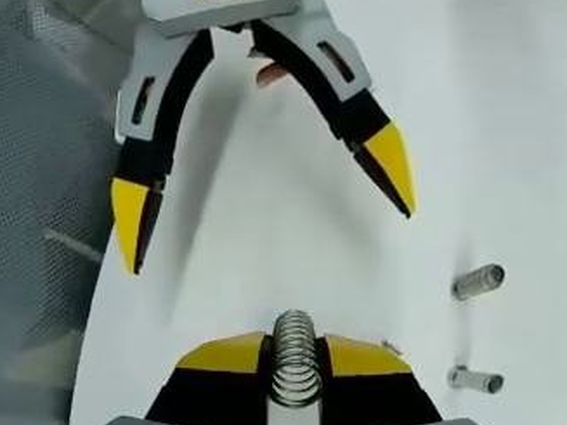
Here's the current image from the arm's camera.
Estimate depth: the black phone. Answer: I'd need a view that shows the black phone, and this one doesn't.
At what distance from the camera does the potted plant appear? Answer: There isn't a potted plant in this view.
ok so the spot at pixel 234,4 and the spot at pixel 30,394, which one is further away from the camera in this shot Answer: Probably the spot at pixel 30,394.
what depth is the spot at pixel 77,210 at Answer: About 0.287 m from the camera.
